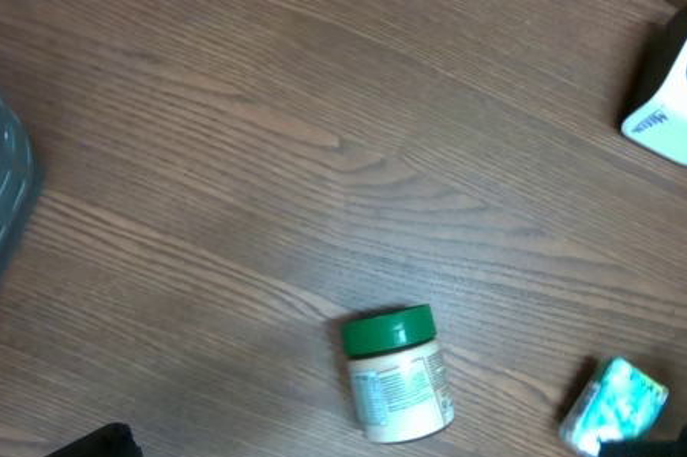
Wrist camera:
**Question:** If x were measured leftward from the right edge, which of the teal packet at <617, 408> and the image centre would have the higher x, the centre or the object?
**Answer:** the centre

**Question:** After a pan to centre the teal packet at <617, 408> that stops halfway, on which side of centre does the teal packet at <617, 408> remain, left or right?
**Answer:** right

